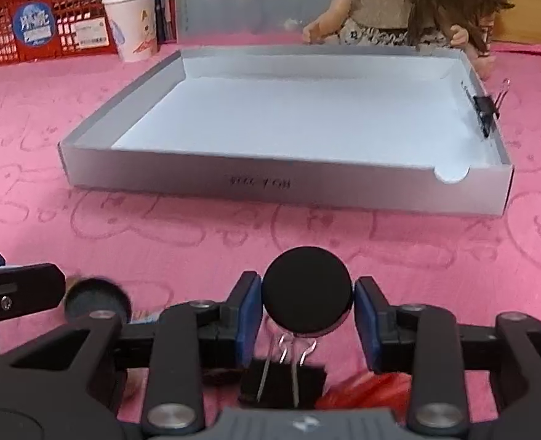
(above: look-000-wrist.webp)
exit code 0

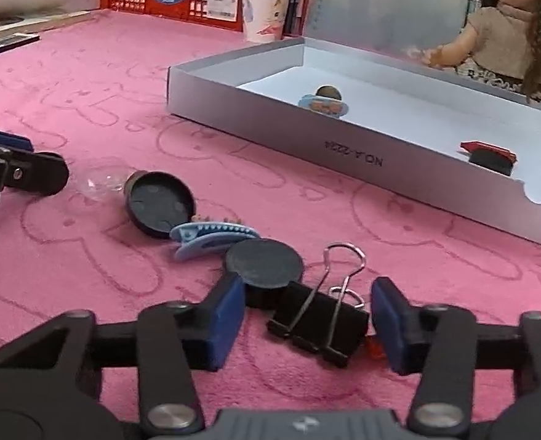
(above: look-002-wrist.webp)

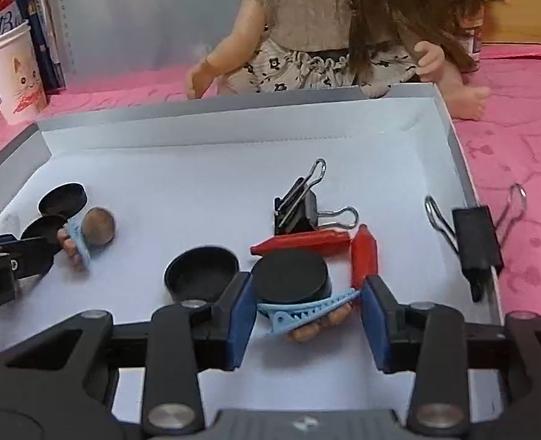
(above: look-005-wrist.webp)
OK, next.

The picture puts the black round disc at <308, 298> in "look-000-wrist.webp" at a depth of 13.0 cm.
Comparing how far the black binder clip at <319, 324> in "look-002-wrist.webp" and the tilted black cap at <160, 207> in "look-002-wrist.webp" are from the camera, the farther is the tilted black cap.
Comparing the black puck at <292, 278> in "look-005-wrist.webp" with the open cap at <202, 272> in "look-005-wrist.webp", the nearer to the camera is the black puck.
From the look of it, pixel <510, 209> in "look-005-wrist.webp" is 21.2 cm from the camera.
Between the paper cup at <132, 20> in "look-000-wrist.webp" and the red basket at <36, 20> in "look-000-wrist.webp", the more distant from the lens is the red basket.
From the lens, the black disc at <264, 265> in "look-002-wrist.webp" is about 18.7 cm away.
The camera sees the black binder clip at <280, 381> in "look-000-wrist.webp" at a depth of 17.5 cm.
